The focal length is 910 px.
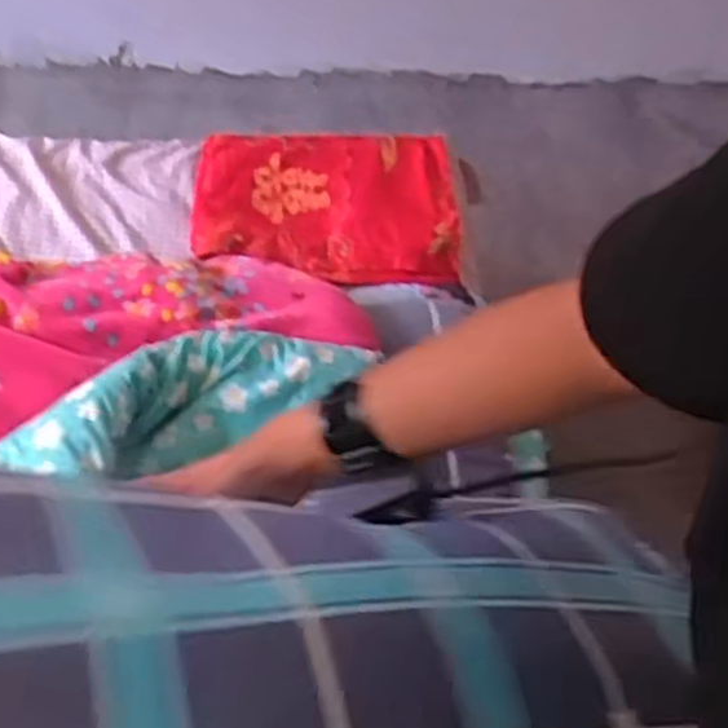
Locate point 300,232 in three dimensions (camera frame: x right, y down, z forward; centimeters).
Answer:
(-8.6, -17.8, 121.0)

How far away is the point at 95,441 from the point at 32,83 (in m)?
1.50

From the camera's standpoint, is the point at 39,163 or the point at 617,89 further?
the point at 617,89

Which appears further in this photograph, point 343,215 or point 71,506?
point 343,215

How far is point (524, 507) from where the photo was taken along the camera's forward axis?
1.921 ft

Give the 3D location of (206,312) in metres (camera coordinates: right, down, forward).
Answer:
(-0.169, -0.056, 0.960)

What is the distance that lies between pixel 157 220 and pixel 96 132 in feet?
3.57

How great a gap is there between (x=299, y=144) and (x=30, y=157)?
0.38 m

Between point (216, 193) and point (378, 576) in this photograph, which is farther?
point (216, 193)

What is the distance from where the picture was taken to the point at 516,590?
0.48 metres

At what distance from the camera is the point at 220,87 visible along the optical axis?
2052mm

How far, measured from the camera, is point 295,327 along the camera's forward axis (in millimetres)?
966

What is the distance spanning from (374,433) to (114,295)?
493mm

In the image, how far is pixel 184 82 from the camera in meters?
2.04

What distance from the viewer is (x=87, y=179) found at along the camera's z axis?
123.3cm

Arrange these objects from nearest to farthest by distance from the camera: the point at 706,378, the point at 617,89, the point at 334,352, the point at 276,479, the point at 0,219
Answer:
the point at 706,378, the point at 276,479, the point at 334,352, the point at 0,219, the point at 617,89

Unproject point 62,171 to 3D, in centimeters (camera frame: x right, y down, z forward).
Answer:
(-42.5, -27.1, 123.7)

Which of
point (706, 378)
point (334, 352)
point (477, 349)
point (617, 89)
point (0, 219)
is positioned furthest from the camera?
point (617, 89)

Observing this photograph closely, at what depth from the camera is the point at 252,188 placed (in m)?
1.21

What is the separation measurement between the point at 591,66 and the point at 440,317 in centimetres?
118.8

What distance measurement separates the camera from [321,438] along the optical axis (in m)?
0.58

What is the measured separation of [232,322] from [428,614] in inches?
22.95

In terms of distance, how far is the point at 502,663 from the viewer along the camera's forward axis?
1.439 feet
